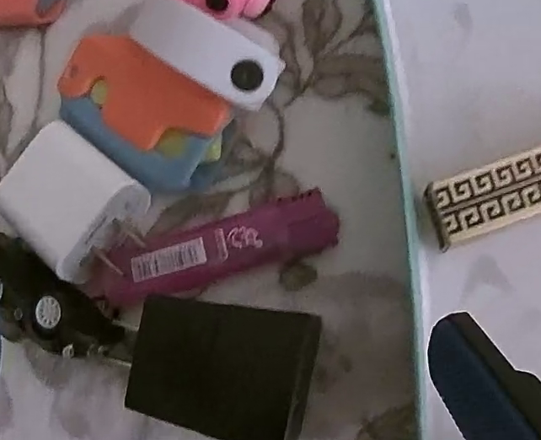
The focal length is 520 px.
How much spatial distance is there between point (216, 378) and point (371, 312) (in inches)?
2.17

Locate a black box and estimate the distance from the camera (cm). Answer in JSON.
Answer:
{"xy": [221, 377], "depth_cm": 14.3}

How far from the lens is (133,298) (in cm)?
17.0

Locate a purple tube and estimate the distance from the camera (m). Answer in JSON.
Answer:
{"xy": [218, 255], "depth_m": 0.168}

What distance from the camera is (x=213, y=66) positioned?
0.15 meters

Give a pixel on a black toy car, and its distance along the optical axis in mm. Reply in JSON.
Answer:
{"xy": [24, 297], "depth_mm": 152}

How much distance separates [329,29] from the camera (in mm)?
189

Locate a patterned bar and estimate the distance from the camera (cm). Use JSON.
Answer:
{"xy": [533, 191], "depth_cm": 14.7}

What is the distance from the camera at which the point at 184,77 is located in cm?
16.4

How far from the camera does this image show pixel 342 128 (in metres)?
0.18

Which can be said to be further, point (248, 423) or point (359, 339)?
point (359, 339)

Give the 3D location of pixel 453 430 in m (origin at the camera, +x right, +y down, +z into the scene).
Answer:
(0.061, 0.069, 0.152)

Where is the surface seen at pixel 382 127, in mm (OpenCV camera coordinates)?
(40, -32, 179)

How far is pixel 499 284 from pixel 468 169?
4.0 centimetres

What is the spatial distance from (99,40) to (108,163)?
0.05 metres

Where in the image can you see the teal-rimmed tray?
[389, 39]

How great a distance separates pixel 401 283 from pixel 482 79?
0.08 m

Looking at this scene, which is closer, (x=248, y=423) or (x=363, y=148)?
(x=248, y=423)

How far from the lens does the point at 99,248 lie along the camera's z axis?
0.573ft

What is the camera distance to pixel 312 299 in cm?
17.1

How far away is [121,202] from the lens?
0.555ft

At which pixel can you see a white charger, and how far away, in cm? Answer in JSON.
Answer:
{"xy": [70, 201], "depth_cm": 16.4}

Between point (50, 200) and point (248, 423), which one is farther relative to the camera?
point (50, 200)
